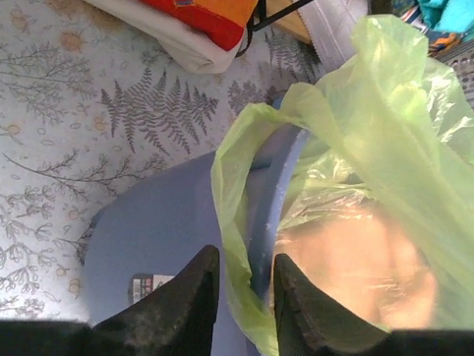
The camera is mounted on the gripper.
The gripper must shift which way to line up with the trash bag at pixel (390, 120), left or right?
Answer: The trash bag at pixel (390, 120) is positioned to the gripper's right.
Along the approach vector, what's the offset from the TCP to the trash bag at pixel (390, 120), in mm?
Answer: The axial distance from the jaws to the trash bag at pixel (390, 120) is 37mm.
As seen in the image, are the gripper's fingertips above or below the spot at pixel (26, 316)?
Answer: In the image, the gripper's fingertips are above the spot at pixel (26, 316).
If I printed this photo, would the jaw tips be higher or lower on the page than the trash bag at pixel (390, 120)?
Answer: In the photo, the jaw tips appear lower than the trash bag at pixel (390, 120).
